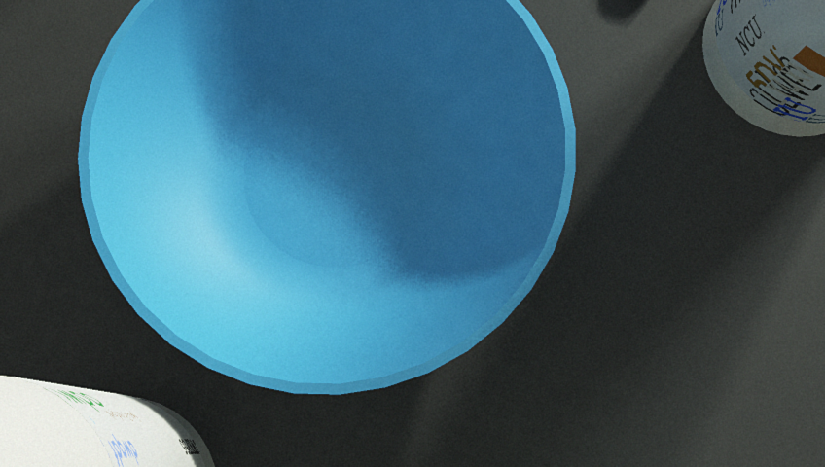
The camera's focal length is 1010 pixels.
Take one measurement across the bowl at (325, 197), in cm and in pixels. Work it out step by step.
Actual size ≈ 14.2 cm
Endpoints: (82, 197), (570, 197)
Apparent size = 570 - 82 = 488 px
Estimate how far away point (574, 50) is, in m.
0.347
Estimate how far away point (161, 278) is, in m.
0.302
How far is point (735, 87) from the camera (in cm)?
33.1
